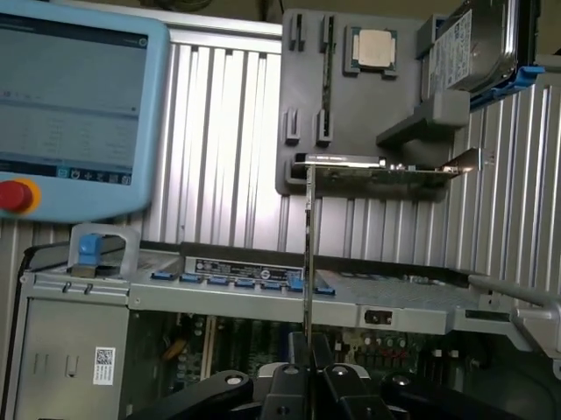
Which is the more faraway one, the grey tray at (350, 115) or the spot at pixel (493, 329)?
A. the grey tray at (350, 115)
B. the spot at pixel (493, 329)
A
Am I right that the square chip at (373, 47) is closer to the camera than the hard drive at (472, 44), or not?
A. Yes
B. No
B
